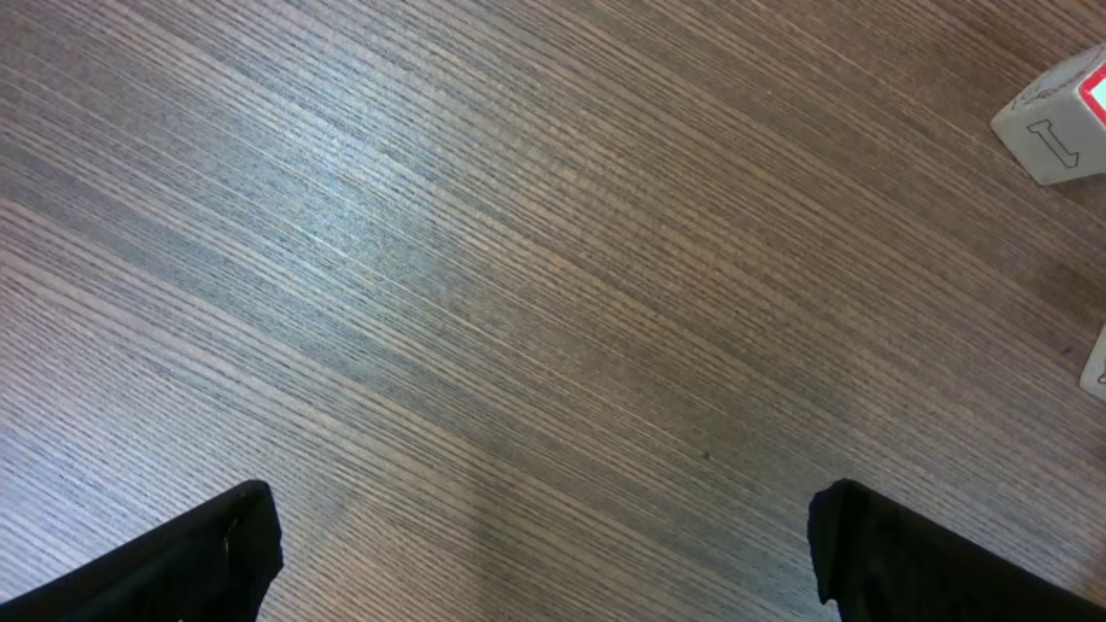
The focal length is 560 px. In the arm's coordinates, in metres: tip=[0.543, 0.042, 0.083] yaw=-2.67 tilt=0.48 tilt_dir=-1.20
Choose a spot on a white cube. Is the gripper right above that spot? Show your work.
White cube: pixel (1049, 126)
Going straight down, the gripper lands at: (537, 417)
Offset right in the picture ≈ 0.161 m
Offset up in the picture ≈ 0.095 m
Picture right, in the arm's axes = (cos(yaw), sin(yaw)) = (cos(-2.67), sin(-2.67)) = (-0.891, -0.454)
Picture up, in the arm's axes = (-sin(yaw), cos(yaw)) = (0.454, -0.891)
Move = offset right × picture right + offset up × picture up = 0.161 × (-0.891, -0.454) + 0.095 × (0.454, -0.891) = (-0.100, -0.158) m
New position = tip + move = (0.543, 0.042) + (-0.100, -0.158) = (0.443, -0.116) m
Length of the move = √((-0.100)² + (-0.158)²) = 0.187 m
Lined up (within 0.02 m)? 0.187 ≥ 0.02, so no
